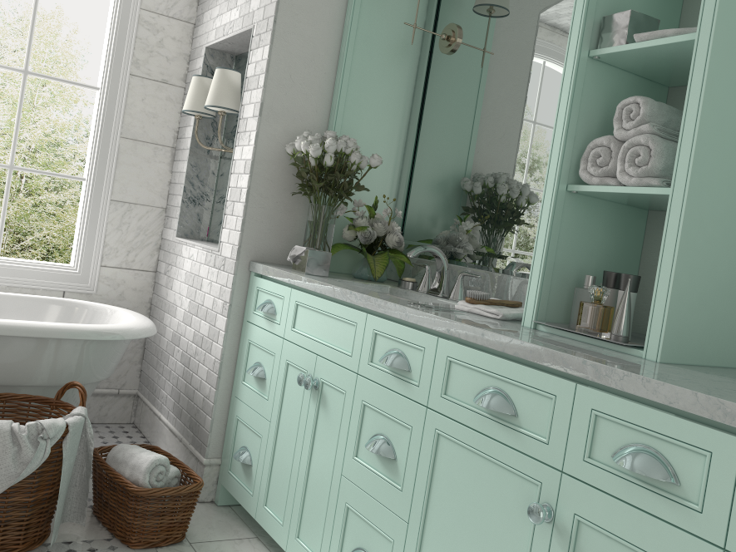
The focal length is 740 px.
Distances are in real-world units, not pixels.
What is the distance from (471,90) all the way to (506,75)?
227 mm

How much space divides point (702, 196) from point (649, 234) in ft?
1.90

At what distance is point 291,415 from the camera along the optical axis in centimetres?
293

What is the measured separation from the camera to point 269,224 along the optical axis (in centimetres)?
344

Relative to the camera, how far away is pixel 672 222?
189 centimetres

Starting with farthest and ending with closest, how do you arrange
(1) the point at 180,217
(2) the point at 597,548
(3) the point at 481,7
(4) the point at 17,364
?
(1) the point at 180,217, (3) the point at 481,7, (4) the point at 17,364, (2) the point at 597,548

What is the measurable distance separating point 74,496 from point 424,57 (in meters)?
2.54

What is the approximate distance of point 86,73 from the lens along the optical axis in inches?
345

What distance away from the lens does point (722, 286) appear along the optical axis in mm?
1981

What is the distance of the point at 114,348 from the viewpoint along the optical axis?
341cm

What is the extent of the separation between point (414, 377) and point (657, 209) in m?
0.97

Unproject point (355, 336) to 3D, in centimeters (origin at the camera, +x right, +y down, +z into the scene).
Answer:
(-4, 21, 258)

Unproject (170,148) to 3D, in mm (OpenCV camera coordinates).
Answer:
(-1175, -761, 4350)

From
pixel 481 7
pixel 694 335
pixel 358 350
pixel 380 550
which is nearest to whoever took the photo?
pixel 694 335

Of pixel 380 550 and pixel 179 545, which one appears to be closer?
pixel 380 550

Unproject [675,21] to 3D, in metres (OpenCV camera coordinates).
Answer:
(1.02, -0.85, 2.43)

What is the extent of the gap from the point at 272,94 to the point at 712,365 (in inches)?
86.9

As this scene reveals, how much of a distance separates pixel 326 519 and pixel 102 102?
273cm

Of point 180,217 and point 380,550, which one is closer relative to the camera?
point 380,550

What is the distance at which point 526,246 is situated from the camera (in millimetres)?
2933

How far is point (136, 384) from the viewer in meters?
4.44

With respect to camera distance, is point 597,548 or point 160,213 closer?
point 597,548

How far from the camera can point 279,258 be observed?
3.49 m
